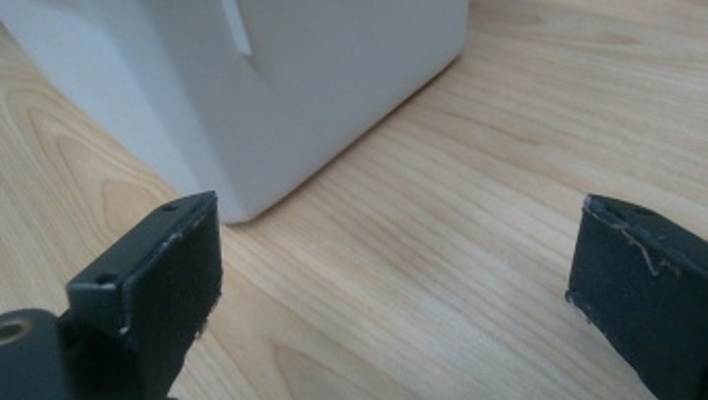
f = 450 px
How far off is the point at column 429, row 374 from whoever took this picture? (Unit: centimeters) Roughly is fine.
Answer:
13 cm
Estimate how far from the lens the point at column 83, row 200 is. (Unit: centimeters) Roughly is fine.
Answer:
20 cm
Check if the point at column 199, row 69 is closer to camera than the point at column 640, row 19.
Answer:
yes
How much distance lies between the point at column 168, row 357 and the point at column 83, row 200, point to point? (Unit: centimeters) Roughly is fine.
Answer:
16 cm
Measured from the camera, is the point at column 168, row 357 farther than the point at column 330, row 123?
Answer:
no
